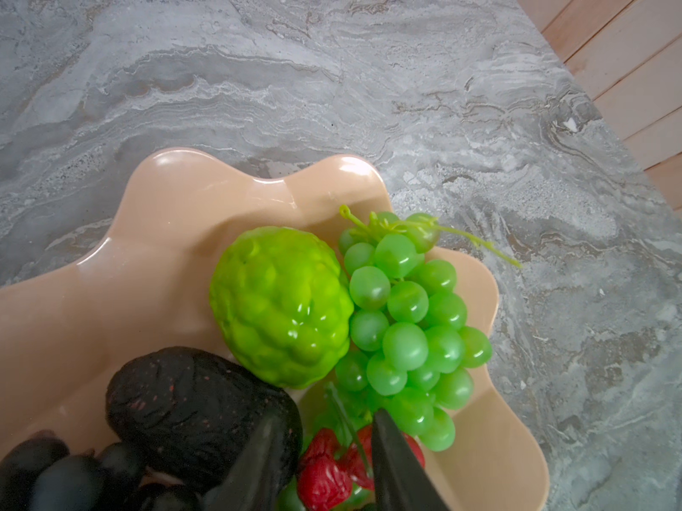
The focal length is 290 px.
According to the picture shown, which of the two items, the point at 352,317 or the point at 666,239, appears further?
the point at 666,239

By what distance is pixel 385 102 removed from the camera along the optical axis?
278 mm

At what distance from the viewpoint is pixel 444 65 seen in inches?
12.63

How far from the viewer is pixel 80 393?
0.12 m

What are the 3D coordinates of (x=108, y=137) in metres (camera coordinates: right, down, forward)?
(-0.158, -0.075, 0.187)

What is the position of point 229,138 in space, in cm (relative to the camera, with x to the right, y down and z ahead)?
(-8.5, -8.3, 21.5)

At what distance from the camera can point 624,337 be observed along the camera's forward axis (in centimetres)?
29.3

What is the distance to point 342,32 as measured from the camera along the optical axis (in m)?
0.28

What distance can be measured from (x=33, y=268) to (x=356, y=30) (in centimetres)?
32.0

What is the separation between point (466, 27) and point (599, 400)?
0.39 meters

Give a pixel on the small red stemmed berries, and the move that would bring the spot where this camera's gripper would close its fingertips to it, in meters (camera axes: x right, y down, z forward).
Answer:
[325,480], offset (-0.001, 0.036, 0.026)

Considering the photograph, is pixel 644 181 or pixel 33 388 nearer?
pixel 33 388

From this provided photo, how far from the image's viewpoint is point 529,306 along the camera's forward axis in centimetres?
26.5

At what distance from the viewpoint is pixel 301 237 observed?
0.433 ft

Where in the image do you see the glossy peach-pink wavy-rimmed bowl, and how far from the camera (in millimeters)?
(171,177), 131 millimeters

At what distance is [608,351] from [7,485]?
15.85 inches

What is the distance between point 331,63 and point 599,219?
1.063 feet

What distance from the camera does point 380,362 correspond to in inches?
5.01

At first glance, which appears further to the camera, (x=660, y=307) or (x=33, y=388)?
(x=660, y=307)
